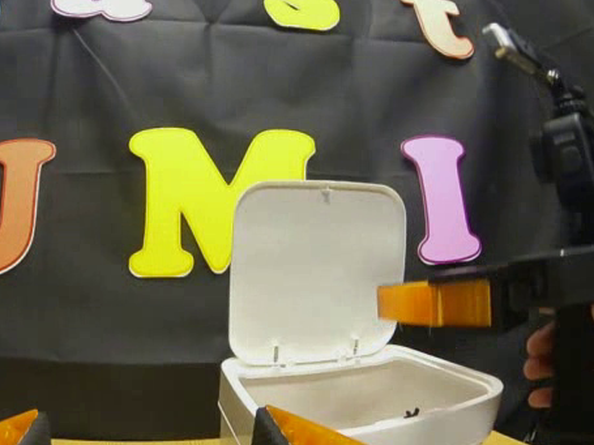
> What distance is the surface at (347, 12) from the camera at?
854 mm.
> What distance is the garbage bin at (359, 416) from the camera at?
398 mm.
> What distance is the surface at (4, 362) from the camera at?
504 mm.
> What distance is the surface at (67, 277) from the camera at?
573 mm.
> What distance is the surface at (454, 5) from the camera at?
934 mm.
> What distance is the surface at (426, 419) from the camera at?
206 mm.
